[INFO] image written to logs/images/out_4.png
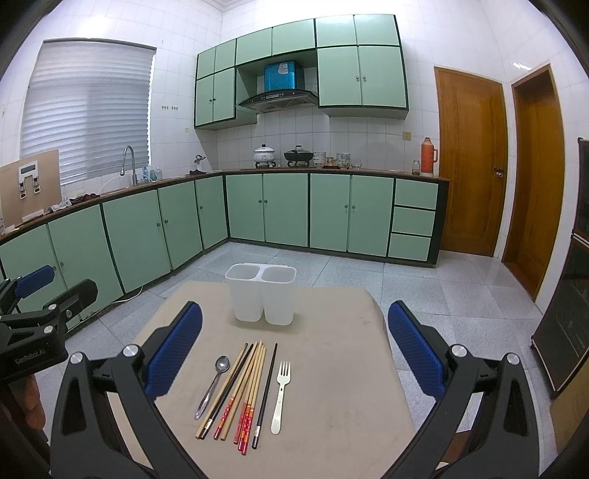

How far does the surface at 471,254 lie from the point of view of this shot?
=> 200.5 cm.
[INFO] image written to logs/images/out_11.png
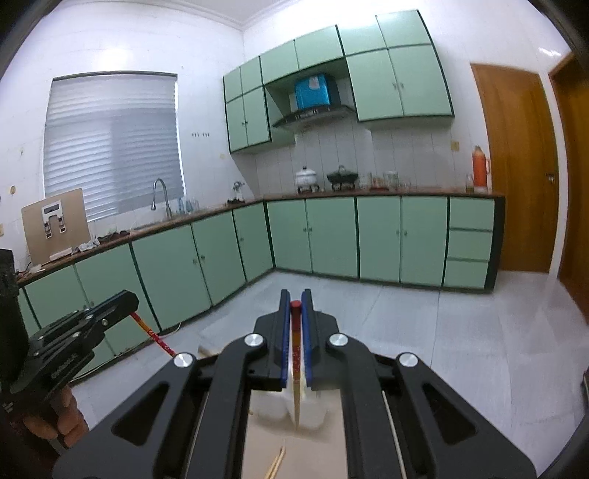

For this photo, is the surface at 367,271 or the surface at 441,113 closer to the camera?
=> The surface at 441,113.
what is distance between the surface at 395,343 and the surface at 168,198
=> 221.2 cm.
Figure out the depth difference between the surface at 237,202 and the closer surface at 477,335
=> 115.9 cm.
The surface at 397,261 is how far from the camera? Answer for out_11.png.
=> 167.6 cm.
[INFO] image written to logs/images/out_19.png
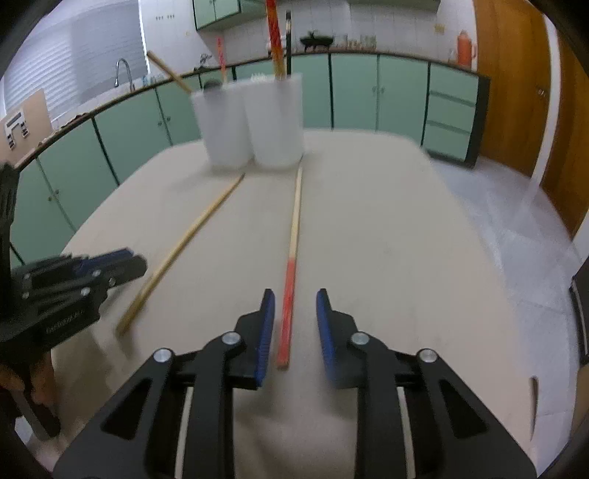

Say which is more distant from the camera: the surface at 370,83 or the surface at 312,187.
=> The surface at 370,83.
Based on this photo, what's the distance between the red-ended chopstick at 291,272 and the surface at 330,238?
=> 5.0 cm.
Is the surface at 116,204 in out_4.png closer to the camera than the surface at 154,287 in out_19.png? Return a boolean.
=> False
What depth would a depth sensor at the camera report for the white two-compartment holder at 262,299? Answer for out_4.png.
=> 48.9 cm.
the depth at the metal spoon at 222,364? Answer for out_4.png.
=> 37.5 cm.
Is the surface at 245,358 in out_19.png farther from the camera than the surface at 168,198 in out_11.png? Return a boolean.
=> False
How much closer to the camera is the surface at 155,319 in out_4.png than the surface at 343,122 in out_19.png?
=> 113.1 cm.
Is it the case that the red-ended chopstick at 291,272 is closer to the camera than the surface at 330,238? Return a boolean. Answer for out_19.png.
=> True
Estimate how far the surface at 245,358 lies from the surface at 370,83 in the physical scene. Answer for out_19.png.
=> 179.6 cm.
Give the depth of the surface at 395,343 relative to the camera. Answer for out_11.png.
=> 113.0 cm.
